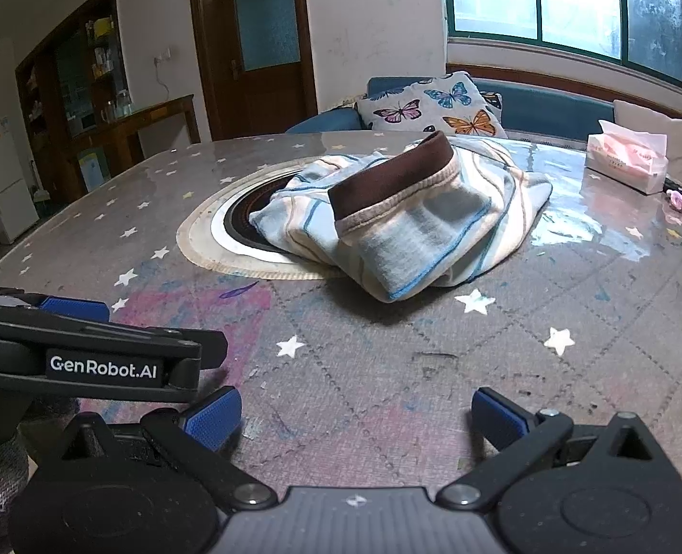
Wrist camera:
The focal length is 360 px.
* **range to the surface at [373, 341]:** 0.20 m
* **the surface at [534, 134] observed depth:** 1.56 m
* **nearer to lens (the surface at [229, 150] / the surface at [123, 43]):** The surface at [229, 150]
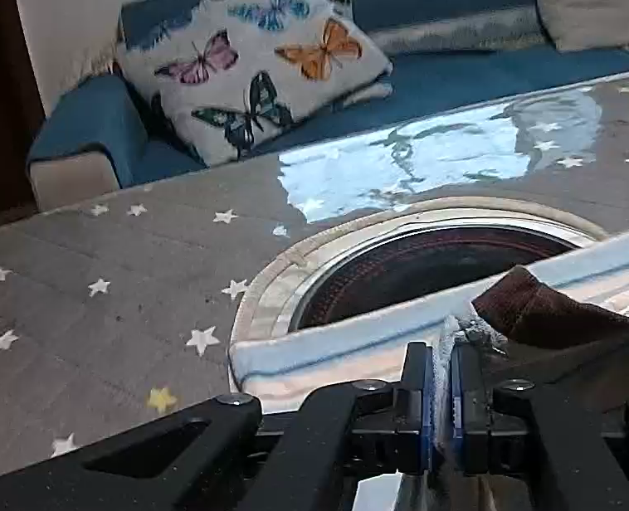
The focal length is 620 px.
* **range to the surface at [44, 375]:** 0.43 m
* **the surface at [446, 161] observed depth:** 0.60 m
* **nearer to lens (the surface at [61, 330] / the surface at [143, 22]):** The surface at [61, 330]
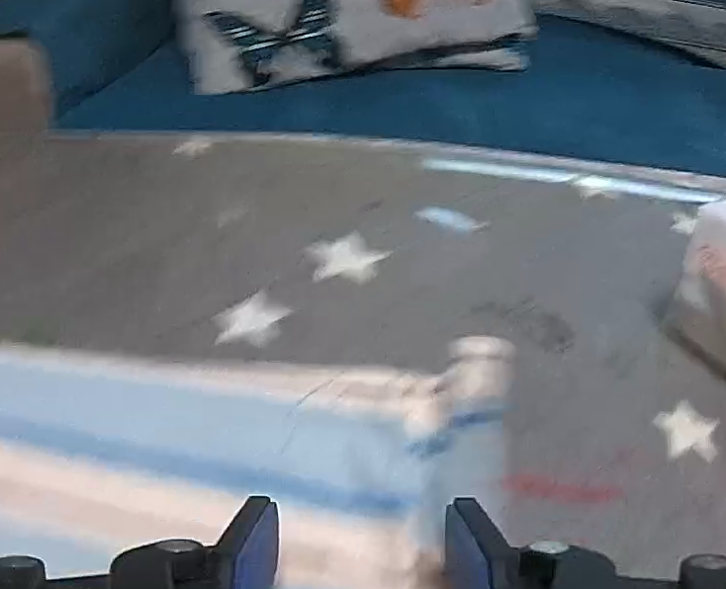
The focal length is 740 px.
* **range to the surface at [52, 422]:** 0.22 m
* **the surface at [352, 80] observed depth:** 1.21 m
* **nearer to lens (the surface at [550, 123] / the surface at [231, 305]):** The surface at [231, 305]
